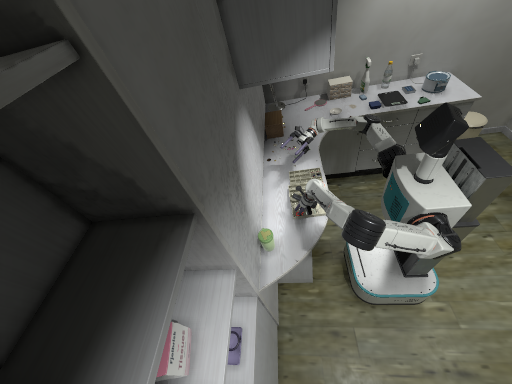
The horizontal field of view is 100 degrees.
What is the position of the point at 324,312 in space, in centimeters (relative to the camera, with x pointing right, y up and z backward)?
(50.4, -88.7, -158.8)

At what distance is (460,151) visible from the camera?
2.761 ft

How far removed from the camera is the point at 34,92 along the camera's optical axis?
11.68 inches

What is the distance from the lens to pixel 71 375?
339 mm

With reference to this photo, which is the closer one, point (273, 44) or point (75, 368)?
point (75, 368)

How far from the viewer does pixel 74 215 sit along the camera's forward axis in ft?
1.689

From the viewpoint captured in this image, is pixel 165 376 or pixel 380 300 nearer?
pixel 165 376

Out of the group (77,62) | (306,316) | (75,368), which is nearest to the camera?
(77,62)

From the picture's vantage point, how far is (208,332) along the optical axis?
65.3 cm

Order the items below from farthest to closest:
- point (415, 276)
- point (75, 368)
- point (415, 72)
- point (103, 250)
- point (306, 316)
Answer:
point (415, 72)
point (306, 316)
point (415, 276)
point (103, 250)
point (75, 368)

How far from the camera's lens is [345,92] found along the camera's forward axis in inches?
75.99

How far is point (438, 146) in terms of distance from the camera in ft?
2.304

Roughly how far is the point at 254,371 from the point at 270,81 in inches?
49.01

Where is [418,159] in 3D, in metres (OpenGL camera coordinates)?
(0.728, 0.146, -0.966)

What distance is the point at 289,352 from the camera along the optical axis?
147.9 cm

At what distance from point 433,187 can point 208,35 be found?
3.280 ft

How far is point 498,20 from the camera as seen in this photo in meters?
1.631

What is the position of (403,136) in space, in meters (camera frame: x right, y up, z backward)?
(1.323, 0.498, -1.935)

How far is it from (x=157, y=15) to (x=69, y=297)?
0.575 m

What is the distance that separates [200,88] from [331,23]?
645mm

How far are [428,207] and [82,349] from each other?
1.062 m

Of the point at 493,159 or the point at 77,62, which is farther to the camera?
the point at 493,159

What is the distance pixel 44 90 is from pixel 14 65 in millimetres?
123
